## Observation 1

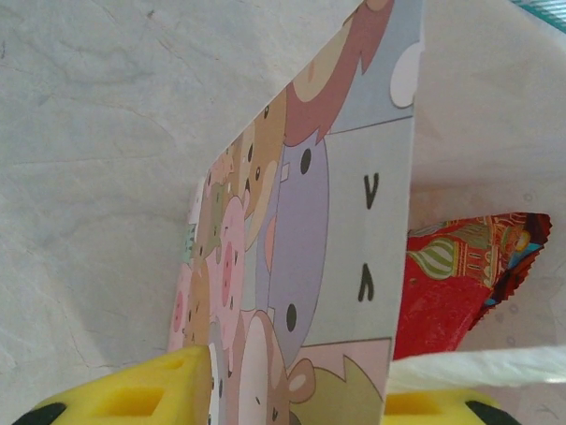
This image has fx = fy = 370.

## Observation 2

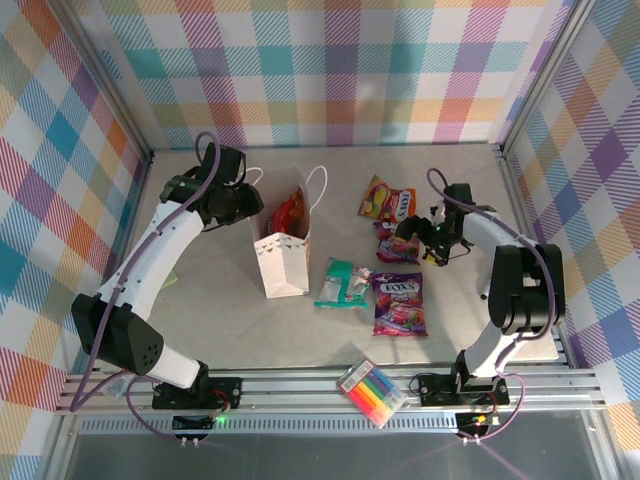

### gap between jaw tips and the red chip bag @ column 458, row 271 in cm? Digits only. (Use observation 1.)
10.0

